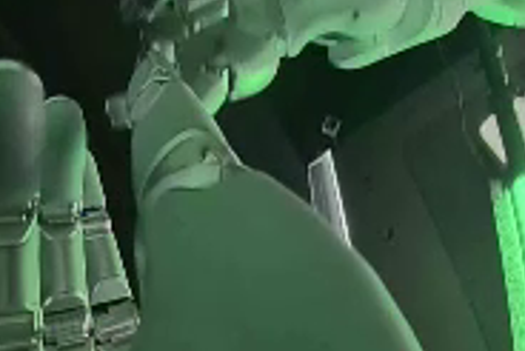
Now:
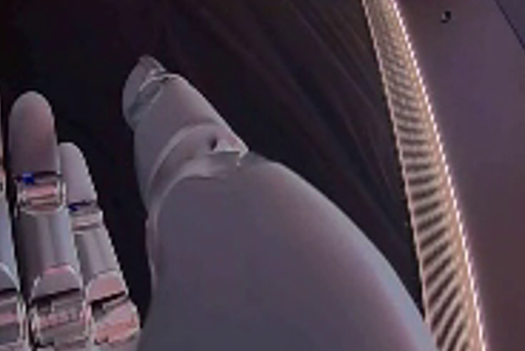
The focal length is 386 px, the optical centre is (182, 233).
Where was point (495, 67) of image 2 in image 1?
[430, 294]
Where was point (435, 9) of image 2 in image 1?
[379, 227]
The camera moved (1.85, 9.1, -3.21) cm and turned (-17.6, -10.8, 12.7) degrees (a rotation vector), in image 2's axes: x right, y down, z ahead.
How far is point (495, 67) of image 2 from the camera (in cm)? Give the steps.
Match in image 1: (430, 294)
Lens distortion: too large to triangulate
Depth ≈ 138.5 cm
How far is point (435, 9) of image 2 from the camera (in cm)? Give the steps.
Match in image 1: (379, 227)
Lens distortion: too large to triangulate
Depth ≈ 186.2 cm
